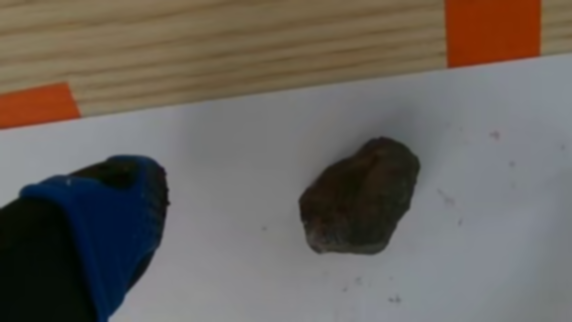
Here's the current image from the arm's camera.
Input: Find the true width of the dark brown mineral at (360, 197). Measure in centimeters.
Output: 2.1 cm
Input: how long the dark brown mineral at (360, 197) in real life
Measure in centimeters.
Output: That's around 3.0 cm.
